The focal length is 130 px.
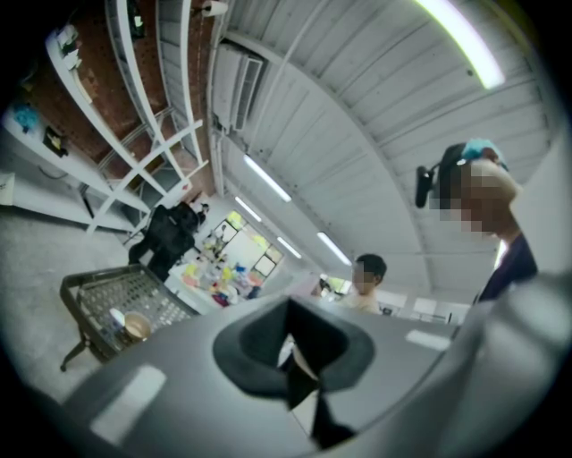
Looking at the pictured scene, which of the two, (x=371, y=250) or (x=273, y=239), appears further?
(x=273, y=239)

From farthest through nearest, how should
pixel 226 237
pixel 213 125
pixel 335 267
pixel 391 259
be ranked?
pixel 226 237, pixel 335 267, pixel 391 259, pixel 213 125

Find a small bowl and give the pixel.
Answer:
[137,326]

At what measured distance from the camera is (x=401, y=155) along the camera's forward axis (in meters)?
1.024

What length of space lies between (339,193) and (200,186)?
333.4 cm

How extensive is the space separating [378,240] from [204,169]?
3876 mm

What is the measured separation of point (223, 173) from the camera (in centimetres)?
326.7

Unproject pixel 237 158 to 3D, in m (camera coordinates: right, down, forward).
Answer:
(-1.064, -1.475, 2.611)

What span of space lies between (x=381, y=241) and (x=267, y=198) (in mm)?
2578

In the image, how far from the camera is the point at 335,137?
1322 mm

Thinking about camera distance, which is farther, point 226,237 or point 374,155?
point 226,237

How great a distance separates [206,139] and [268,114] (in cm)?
133.5

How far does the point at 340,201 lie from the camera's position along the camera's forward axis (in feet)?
6.583

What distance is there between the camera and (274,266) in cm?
488.5

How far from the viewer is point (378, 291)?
2638mm

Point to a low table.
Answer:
(85,300)

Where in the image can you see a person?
(365, 285)

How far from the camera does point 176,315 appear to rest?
1.811 feet

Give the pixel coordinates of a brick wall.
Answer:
(75,114)

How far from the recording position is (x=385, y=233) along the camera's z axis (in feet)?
5.869

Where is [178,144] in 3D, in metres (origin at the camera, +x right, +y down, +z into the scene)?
(-1.696, -1.294, 1.552)
